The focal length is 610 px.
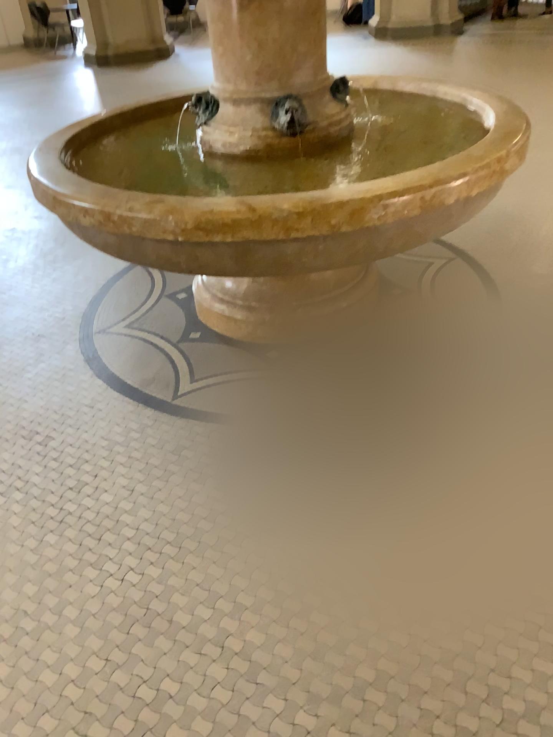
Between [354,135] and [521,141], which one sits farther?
[354,135]

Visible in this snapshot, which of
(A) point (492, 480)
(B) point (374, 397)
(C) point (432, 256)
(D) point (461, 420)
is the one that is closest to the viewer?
(A) point (492, 480)

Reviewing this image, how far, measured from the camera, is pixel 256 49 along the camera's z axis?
7.20 feet

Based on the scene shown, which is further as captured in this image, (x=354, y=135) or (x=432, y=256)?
(x=432, y=256)

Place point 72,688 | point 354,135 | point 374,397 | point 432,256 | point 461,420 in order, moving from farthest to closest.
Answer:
point 432,256, point 354,135, point 374,397, point 461,420, point 72,688

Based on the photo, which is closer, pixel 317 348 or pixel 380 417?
pixel 380 417

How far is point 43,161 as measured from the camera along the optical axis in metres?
2.35

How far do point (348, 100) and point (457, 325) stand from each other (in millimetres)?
1232

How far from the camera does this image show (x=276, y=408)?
2283mm

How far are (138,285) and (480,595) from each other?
2.28 m

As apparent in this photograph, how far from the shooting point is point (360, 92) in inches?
121

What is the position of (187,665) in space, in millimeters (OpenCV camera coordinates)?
(-219, 723, 1479)

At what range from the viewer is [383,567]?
1.67 meters

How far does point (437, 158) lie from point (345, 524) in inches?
60.5

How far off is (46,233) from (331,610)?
3.27m

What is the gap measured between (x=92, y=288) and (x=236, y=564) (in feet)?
6.55

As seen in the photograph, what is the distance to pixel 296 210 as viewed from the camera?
1757mm

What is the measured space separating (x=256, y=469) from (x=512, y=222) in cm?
238

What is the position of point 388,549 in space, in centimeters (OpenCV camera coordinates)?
(31, 52, 172)

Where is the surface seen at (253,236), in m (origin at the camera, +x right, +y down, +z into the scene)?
(-0.07, -0.38, 1.80)

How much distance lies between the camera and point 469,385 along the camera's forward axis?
2297mm

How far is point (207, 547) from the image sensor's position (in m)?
1.77

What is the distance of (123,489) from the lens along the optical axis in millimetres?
1988
